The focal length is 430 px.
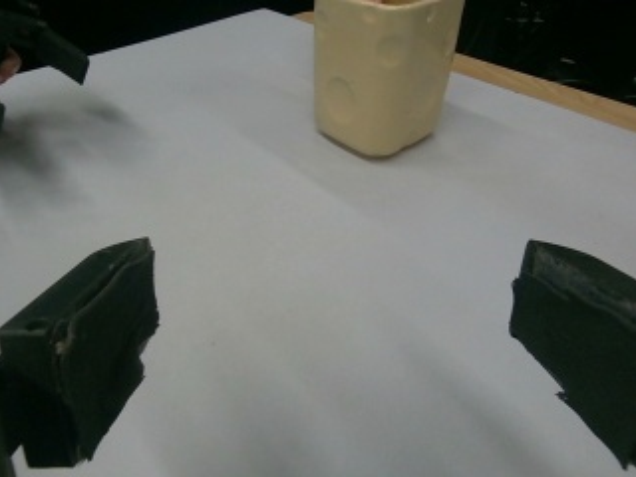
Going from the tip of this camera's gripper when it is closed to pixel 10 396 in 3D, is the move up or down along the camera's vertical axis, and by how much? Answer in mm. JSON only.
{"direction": "down", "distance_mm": 17}

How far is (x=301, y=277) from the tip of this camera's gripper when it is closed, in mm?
135

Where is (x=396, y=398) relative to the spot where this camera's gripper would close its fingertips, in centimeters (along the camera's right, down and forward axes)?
(3.3, 6.5, 8.1)

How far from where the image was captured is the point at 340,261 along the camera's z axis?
255 millimetres

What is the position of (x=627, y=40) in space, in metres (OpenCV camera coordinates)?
(1.035, -0.665, 1.515)

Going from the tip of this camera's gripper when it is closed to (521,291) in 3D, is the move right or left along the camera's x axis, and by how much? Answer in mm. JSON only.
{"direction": "right", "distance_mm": 41}

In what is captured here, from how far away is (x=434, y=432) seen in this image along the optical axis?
0.601 ft

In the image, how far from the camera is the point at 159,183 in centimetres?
31.0

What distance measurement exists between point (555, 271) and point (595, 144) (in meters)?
0.330

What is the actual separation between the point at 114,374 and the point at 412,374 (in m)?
0.157

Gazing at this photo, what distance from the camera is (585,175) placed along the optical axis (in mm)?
321

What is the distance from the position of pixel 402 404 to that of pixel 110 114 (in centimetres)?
35.9

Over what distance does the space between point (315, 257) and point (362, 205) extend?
0.058 meters

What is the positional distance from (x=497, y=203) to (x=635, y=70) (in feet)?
5.494

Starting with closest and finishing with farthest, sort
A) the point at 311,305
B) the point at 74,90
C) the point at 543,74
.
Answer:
the point at 311,305, the point at 74,90, the point at 543,74

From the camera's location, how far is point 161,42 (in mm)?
525

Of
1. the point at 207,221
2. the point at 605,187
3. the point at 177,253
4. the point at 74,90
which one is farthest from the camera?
the point at 74,90

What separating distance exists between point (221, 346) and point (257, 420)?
0.042 meters

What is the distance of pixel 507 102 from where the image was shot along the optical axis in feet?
1.328

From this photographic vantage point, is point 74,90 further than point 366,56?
Yes

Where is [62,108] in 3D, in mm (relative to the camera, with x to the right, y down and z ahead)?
(-247, -126, 400)

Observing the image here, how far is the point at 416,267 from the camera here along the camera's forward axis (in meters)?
0.252

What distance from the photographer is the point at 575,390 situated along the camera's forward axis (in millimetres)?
80

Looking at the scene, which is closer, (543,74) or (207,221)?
(207,221)

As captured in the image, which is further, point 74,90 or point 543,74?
point 543,74

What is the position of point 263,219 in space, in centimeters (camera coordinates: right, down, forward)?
(-3.6, -1.2, 28.2)

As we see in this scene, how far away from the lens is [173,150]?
1.131 feet
